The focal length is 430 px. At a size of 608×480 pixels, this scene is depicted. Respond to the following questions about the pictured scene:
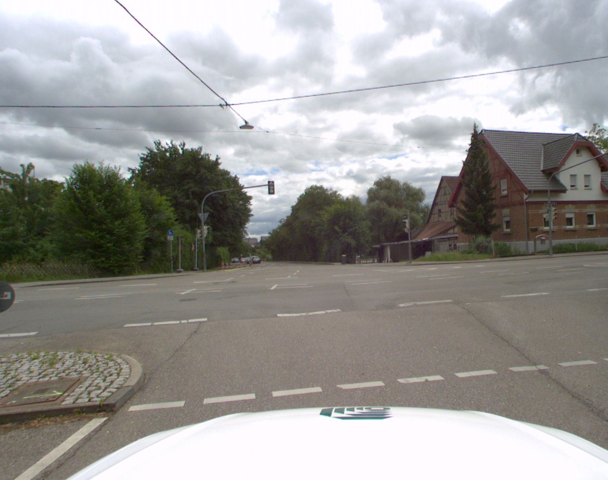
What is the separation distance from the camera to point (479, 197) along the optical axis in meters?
32.1

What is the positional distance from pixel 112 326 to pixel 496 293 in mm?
9342

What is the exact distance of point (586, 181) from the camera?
31.6m

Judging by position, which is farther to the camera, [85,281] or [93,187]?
[93,187]

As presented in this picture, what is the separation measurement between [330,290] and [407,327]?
6.60 m

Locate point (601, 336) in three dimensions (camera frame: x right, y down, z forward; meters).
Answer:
(4.54, 1.45, 6.09)

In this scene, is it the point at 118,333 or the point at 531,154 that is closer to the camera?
the point at 118,333

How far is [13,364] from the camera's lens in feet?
18.9

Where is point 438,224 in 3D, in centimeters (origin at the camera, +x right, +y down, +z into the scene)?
(1875, -218, 5753)

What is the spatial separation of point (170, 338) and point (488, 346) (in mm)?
5138

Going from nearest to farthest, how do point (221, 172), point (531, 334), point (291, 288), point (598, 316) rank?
point (531, 334) < point (598, 316) < point (291, 288) < point (221, 172)

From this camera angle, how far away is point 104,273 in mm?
27940

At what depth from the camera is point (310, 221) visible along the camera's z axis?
228 ft

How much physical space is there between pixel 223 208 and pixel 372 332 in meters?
46.3

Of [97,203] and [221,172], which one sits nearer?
[97,203]

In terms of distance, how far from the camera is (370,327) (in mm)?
7445

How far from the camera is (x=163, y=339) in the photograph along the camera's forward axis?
755 cm

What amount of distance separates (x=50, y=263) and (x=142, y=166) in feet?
83.2

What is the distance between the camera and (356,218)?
48569 mm

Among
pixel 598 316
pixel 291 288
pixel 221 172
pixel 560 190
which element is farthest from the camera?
pixel 221 172

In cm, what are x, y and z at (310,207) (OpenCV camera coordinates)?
(134, -538, 7187)

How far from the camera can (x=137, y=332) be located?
8.22m

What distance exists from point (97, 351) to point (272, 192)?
26675 mm
